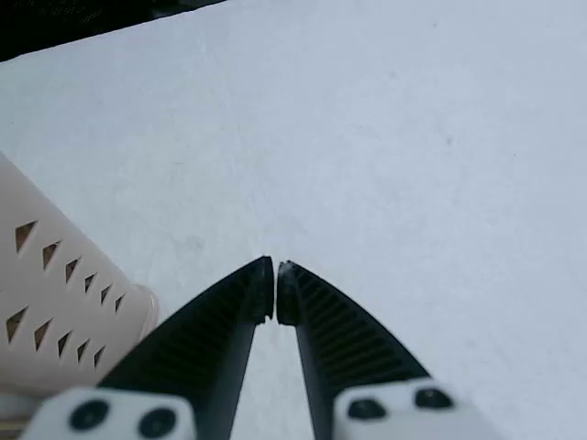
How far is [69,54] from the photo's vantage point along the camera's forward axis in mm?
376

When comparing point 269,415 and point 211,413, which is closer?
point 211,413

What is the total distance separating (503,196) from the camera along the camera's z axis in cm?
28.2

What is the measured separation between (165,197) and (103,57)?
0.540 feet

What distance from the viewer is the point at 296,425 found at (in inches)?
8.90

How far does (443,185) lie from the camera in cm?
28.9

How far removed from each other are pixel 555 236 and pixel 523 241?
0.021 m

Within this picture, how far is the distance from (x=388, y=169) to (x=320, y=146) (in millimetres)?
53

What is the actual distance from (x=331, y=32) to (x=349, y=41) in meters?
0.020

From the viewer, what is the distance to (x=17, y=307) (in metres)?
0.142

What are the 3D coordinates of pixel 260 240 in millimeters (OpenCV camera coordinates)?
(-19, 18, 279)

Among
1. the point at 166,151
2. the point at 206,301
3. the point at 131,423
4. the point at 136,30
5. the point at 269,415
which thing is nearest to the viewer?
the point at 131,423

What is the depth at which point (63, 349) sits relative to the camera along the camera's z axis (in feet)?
0.561

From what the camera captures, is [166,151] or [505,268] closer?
[505,268]

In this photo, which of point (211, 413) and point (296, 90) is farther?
point (296, 90)

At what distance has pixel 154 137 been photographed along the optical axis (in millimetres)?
327

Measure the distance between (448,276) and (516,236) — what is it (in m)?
0.054

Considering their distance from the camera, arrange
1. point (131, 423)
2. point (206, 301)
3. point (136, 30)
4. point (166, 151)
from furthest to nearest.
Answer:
point (136, 30)
point (166, 151)
point (206, 301)
point (131, 423)

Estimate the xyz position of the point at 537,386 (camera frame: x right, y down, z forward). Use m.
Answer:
(0.135, 0.093, 0.226)

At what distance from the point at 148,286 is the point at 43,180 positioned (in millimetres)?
127

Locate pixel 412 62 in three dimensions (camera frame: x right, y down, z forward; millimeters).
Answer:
(102, -125, 345)

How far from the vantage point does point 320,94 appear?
1.103ft

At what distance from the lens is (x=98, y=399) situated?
0.238 feet
